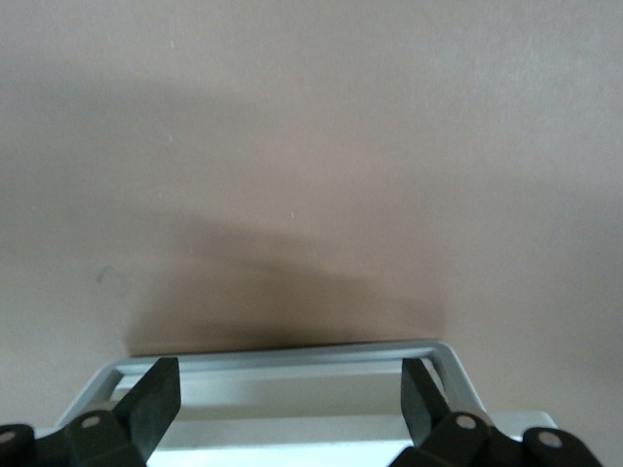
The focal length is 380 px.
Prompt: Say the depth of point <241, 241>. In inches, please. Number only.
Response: 10.8

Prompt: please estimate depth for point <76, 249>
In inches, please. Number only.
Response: 11.1

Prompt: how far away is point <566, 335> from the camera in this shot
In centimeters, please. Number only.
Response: 29.6

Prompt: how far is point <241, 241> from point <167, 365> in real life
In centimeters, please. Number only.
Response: 14.1

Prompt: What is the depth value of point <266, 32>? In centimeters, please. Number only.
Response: 22.2

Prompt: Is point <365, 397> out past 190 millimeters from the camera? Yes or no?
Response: yes

